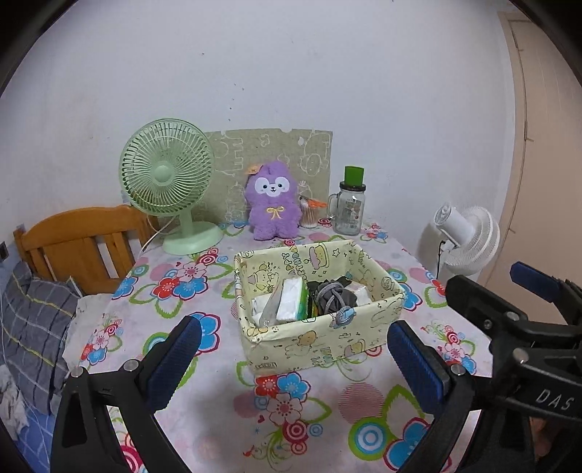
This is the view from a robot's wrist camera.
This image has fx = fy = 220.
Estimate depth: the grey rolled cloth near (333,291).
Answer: 283 mm
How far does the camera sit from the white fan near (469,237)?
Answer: 631 mm
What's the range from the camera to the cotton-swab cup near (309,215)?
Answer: 635 mm
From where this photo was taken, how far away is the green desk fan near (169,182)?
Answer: 383 mm
